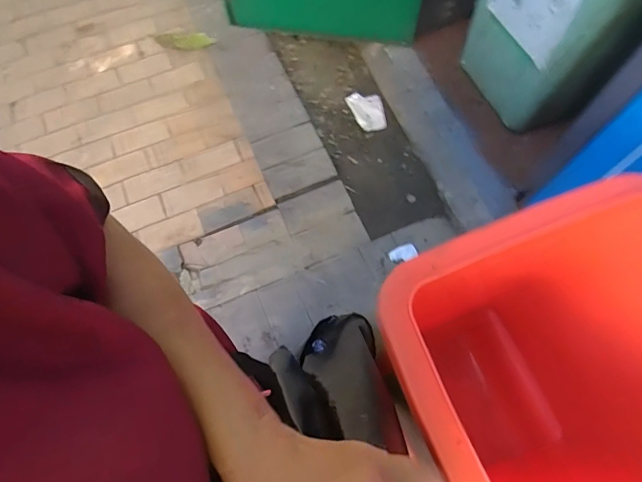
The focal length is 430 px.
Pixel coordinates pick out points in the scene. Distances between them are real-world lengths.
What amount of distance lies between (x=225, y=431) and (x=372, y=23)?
171.6 cm

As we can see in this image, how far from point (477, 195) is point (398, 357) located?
0.984 metres

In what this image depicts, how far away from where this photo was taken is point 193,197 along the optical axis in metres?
1.520

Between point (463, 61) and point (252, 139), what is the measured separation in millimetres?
794

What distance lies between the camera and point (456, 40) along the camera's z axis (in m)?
1.546

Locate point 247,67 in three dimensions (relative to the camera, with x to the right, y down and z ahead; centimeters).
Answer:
(-30.2, -71.3, 177.8)

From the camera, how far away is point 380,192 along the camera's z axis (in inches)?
60.02

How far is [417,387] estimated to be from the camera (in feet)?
1.824

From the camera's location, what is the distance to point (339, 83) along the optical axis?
1.754 m

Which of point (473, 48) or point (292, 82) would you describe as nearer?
point (473, 48)

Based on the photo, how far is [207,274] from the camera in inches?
55.96

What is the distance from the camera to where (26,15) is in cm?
194.7

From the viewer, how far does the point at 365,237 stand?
146.8cm

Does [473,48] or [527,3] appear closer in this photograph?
[527,3]

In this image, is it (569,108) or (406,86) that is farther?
(406,86)

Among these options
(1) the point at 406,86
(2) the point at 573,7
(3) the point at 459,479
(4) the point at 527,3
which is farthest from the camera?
(1) the point at 406,86

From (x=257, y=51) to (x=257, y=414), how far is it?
1796mm

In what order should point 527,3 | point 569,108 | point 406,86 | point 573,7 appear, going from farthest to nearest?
point 406,86
point 569,108
point 527,3
point 573,7

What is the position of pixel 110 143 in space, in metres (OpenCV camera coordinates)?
(-0.786, -0.364, 1.614)

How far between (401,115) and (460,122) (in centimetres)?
22.8

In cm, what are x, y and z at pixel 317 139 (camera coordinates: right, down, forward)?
(-1.2, -37.4, 160.3)

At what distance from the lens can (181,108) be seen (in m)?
1.689

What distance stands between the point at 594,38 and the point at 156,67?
1541 millimetres
